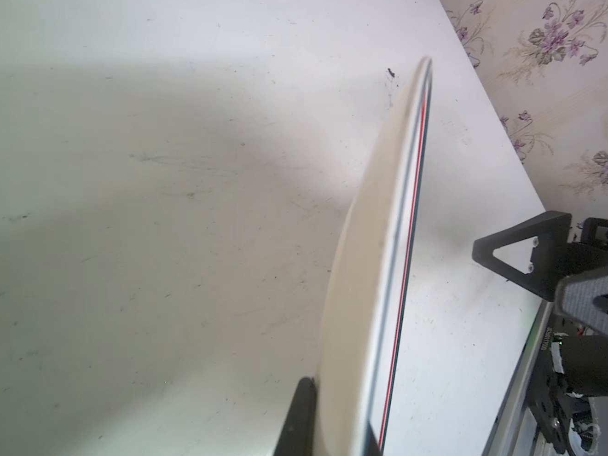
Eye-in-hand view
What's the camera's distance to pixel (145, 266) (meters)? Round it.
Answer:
0.17 meters.
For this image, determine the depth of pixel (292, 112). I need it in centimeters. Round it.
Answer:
26 centimeters.
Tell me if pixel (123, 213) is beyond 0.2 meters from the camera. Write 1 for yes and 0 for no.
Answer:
0
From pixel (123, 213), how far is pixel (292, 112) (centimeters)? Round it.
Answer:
15 centimeters.
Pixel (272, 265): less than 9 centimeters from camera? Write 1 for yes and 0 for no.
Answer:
0
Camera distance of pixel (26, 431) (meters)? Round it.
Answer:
0.13 meters.
